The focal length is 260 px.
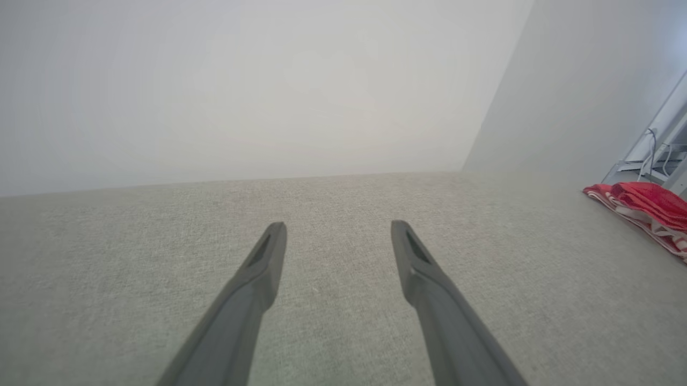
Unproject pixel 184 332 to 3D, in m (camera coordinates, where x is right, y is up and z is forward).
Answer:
(-0.093, -0.086, 0.152)

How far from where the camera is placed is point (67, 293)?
0.542 feet

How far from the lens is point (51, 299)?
0.161 m

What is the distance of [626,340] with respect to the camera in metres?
0.174

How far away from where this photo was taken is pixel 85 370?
0.433 ft

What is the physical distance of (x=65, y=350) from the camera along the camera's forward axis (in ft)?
0.454

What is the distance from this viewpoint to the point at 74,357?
13.6 centimetres

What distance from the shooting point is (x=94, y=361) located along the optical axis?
0.136m

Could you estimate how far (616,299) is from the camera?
7.94 inches

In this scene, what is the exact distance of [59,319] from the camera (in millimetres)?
151
